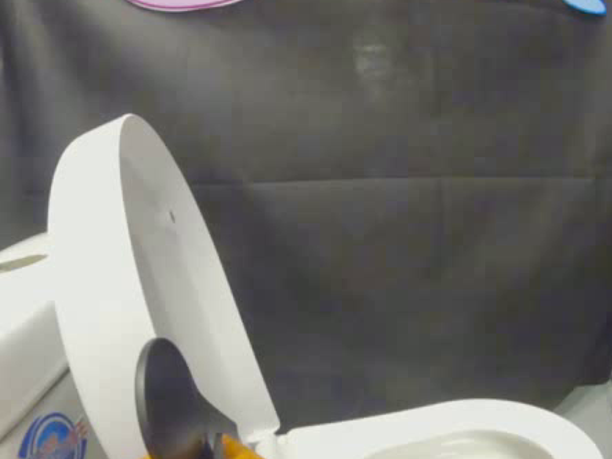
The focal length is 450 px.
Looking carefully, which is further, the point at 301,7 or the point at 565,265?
the point at 565,265

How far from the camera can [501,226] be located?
2.481ft

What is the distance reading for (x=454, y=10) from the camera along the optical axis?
681 mm

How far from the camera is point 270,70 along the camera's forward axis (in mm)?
675

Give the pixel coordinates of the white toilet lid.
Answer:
(119, 257)

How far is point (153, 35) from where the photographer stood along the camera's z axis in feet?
2.103

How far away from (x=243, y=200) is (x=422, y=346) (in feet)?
1.441

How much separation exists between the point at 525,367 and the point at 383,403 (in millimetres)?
321

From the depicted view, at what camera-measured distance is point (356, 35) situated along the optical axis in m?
0.676

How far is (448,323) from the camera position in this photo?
783mm

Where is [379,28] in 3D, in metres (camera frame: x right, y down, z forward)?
(0.140, -0.379, 0.677)

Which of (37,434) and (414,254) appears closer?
(37,434)

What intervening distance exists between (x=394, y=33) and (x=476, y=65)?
0.509 ft

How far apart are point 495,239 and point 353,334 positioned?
0.320 metres

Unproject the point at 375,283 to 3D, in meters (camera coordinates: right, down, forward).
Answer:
(0.120, 0.101, 0.755)

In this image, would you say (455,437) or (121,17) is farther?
(121,17)

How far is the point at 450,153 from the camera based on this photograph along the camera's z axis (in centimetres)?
72.8

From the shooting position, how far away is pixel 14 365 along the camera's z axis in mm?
136
